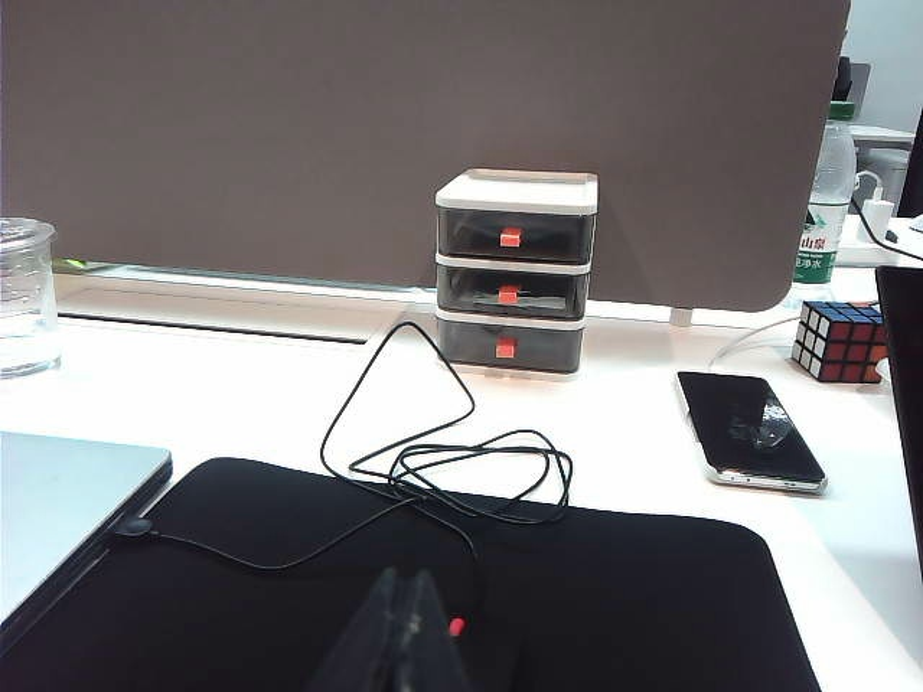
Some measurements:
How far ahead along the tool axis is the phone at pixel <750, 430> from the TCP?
Looks like 32.1 cm.
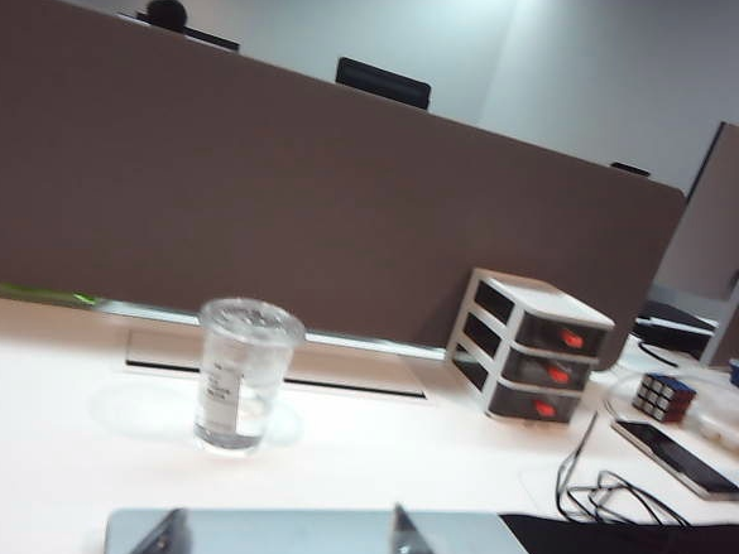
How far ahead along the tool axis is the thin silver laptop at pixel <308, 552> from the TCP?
Looks like 20.1 cm.
